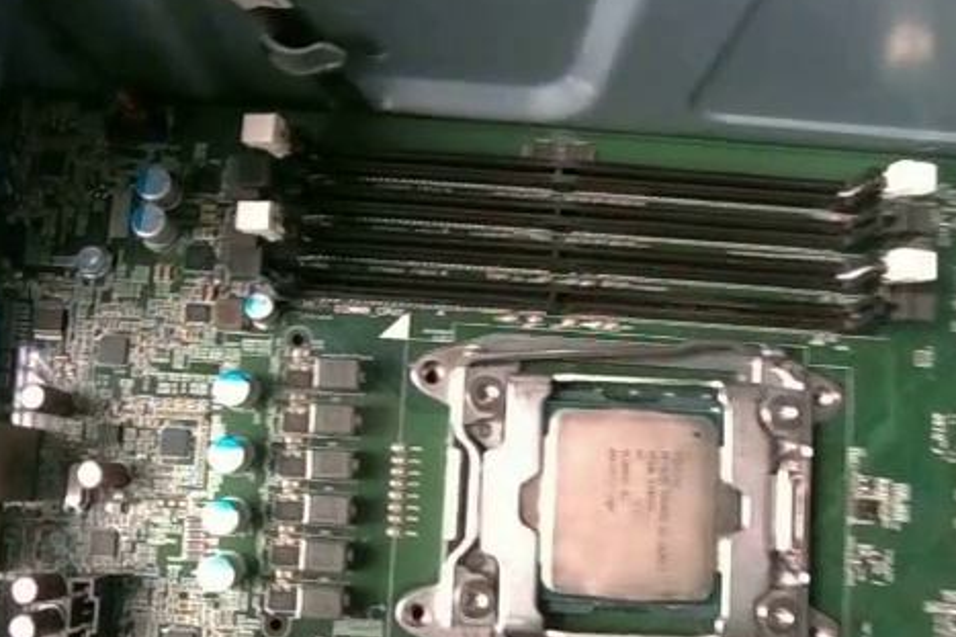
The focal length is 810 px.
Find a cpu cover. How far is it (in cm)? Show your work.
Location: (762, 504)
Edges: (446, 498), (810, 515)
Size in pixels = √((810 - 446)² + (515 - 498)²) = 364 px
True size ≈ 8.4 cm
Distance = focal length × true size / size in pixels = 810 × 8.4 / 364 = 18.7 cm
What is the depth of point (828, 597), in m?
0.190
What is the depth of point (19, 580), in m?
0.173
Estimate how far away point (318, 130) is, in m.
0.196
